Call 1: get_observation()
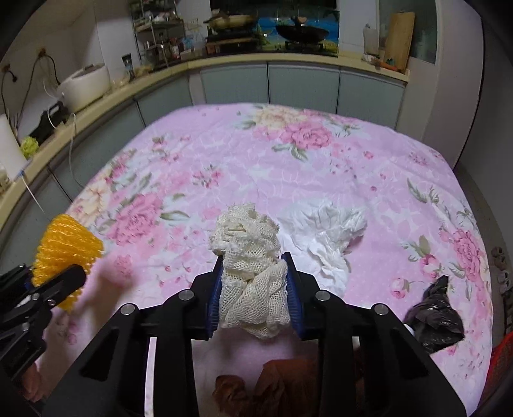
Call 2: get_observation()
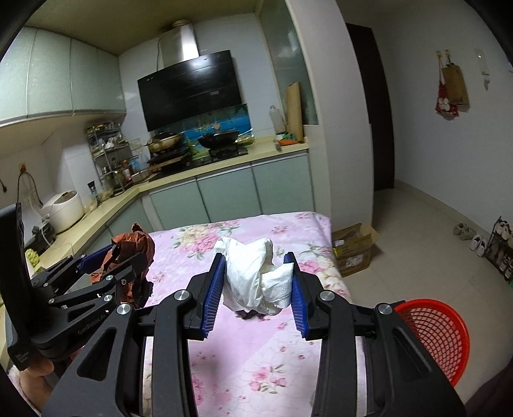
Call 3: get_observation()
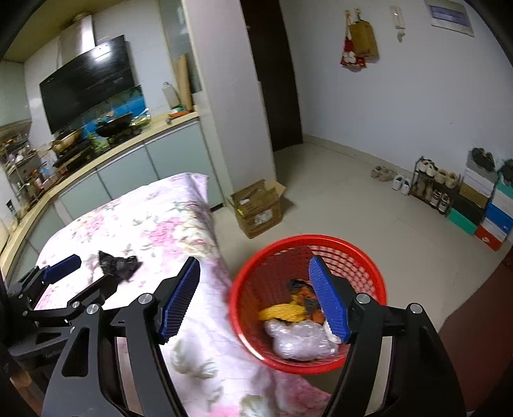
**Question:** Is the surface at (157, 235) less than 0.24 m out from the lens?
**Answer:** no

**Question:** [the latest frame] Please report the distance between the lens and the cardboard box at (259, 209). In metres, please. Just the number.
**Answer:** 1.170

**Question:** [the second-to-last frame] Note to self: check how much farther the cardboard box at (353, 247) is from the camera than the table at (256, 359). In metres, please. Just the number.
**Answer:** 0.811

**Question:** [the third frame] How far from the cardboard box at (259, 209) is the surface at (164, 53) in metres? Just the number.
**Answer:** 1.560

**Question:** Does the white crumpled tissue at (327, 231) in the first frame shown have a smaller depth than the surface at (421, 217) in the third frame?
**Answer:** yes

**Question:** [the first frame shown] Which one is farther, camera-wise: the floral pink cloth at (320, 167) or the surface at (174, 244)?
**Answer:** floral pink cloth at (320, 167)

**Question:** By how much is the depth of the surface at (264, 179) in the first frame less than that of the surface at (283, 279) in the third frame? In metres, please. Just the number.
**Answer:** 0.108

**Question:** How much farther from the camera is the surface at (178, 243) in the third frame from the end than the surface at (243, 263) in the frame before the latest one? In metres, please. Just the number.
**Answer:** 0.068

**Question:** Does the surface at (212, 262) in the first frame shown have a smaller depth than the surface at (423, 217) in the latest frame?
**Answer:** yes

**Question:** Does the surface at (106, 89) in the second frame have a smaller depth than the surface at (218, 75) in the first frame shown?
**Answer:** no

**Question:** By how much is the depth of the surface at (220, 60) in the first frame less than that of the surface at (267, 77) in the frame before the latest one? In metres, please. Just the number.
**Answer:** 0.664

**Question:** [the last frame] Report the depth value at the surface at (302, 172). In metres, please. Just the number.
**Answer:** 1.783

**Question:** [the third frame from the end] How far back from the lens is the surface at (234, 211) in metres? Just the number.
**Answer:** 0.120

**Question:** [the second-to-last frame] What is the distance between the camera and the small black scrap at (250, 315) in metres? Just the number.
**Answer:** 0.308

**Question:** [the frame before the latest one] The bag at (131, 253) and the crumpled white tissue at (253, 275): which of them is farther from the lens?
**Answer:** bag

